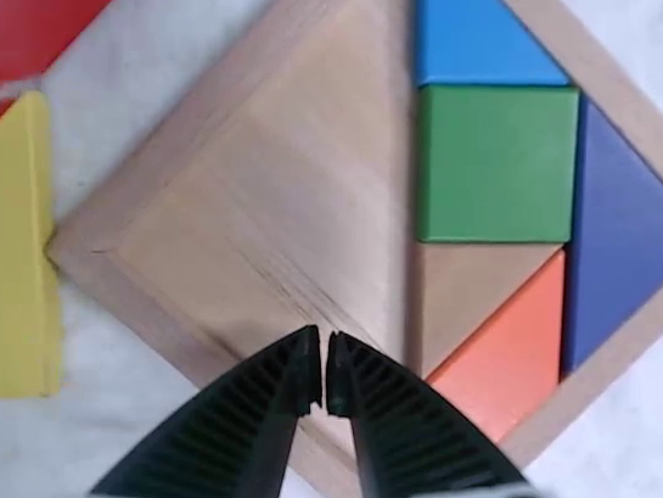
### Distance from the large purple triangle seen at (631, 241) to the green square seen at (498, 162)? Give it in centimetres. Digits only.
3.8

### Distance from the square wooden tray seen at (127, 284) to the blue triangle seen at (473, 28)? Give it in centimetres. Digits only.
9.8

### Distance from the surface at (224, 242) to the orange triangle seen at (504, 363)? Give it in centimetres. Digits only.
7.3

### Distance from the surface at (350, 379) to the surface at (367, 418)? Give it in centimetres. Digits only.
1.3

### Distance from the surface at (552, 191) to the surface at (3, 331)? Give it in centimetres. Digits only.
13.0

### Distance from the surface at (285, 16) to the surface at (117, 87)? Give it in centimetres. Digits only.
4.2

